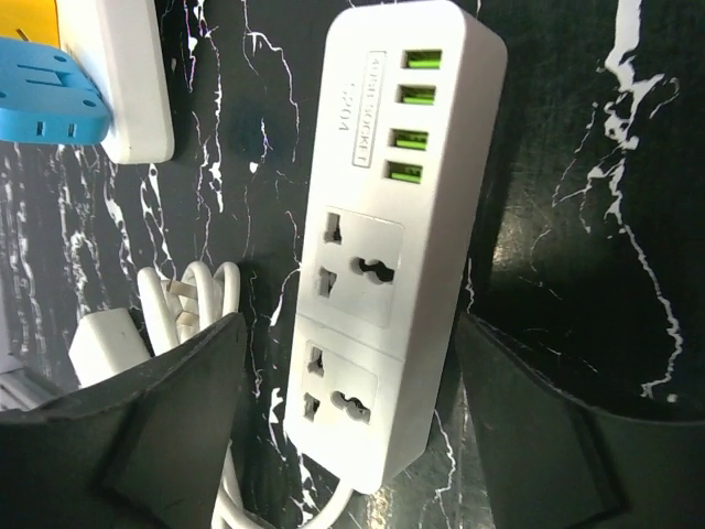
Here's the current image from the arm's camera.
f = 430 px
Q: Report the distance the white power strip located at x=414, y=68 lies ahead of the fingertips along the gripper's heading.
A: 4.0 cm
Q: Is the closest approach of the TCP's axis to the white power strip located at x=414, y=68 within 4 cm? Write 1 for yes and 0 for no.
A: 0
Q: How far past the fingertips, in the pointing direction, is the blue plug?
A: 9.9 cm
Q: Relative to the gripper, is the blue plug on the left? Write 1 for yes and 0 for no.
A: 1
